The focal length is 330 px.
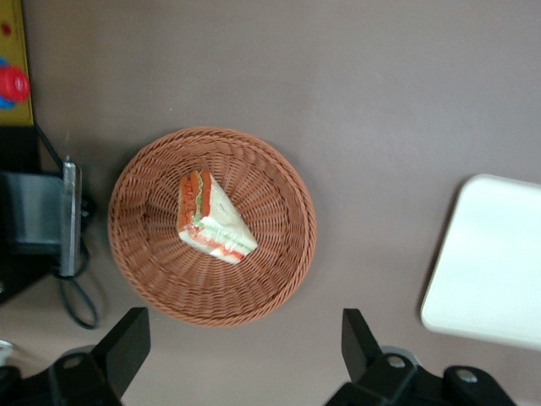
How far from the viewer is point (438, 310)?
558 millimetres

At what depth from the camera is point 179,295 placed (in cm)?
51.1

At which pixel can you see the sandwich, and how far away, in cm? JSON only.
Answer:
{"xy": [211, 220], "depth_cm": 38.2}

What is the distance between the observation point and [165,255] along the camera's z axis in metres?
0.51

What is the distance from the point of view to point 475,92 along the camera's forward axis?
18.87 inches

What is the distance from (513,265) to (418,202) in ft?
0.66

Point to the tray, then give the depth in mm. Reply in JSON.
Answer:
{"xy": [489, 270], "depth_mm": 543}

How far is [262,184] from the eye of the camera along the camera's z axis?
491mm

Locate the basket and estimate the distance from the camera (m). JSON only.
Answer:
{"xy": [279, 278], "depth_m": 0.504}

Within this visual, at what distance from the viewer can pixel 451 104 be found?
1.583 feet

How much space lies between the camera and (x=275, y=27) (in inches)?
17.89

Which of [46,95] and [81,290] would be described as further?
[81,290]

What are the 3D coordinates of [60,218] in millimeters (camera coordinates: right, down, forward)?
(-288, 15, 441)

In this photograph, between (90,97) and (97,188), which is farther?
(97,188)

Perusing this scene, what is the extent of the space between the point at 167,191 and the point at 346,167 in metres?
0.27

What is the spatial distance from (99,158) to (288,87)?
301 millimetres

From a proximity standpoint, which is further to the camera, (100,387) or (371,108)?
(371,108)

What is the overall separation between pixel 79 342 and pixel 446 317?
2.082 feet

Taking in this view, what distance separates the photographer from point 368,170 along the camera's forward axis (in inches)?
19.79

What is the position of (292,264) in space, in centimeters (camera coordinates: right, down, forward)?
(2.9, 8.5, 49.3)
